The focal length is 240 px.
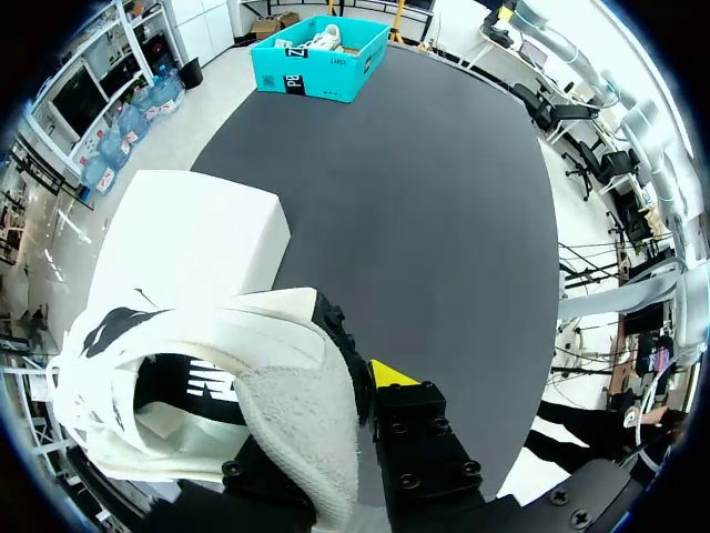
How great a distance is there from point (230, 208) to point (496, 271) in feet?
1.646

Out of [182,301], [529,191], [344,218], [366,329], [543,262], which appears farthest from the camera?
[529,191]

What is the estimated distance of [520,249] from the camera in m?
0.460

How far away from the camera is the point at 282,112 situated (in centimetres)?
47.2

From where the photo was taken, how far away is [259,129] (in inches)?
17.85

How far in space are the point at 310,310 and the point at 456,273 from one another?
1.247 ft

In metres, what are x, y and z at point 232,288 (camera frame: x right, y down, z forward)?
(-0.133, 0.017, 0.235)

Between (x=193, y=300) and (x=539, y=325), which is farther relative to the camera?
(x=539, y=325)

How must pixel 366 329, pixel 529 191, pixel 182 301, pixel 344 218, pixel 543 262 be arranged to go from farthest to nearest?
pixel 529 191
pixel 543 262
pixel 344 218
pixel 366 329
pixel 182 301

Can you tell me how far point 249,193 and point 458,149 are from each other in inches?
20.59

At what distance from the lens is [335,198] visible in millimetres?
430

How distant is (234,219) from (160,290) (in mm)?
136

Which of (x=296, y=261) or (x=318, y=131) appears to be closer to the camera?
(x=296, y=261)

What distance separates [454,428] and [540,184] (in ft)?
2.409

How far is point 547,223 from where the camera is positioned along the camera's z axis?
49.6 centimetres

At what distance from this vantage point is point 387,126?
0.492 m

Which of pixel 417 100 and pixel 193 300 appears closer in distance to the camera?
pixel 193 300

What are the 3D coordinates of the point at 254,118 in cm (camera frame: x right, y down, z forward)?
(-24.8, -39.0, 46.1)

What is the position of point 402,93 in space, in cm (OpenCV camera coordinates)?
(14.7, -53.1, 53.8)

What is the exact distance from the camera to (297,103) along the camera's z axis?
484mm

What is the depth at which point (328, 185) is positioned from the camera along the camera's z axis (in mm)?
434

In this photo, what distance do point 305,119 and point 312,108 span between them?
0.049 metres

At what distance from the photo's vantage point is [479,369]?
0.387 meters
